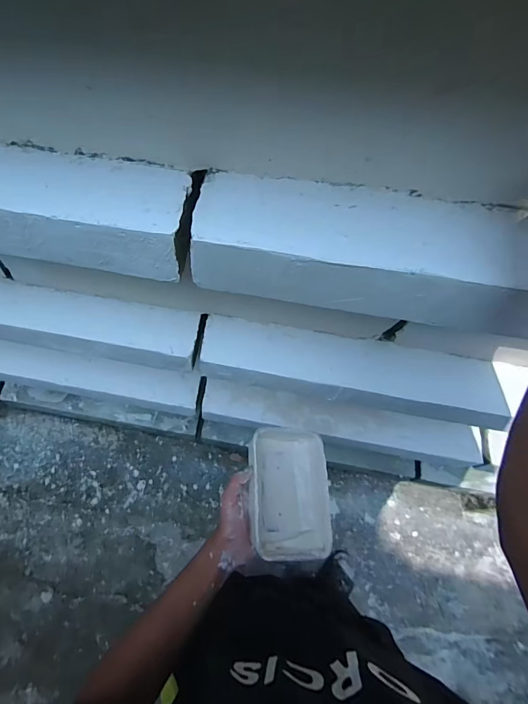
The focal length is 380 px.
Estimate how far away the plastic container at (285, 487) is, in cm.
54.6
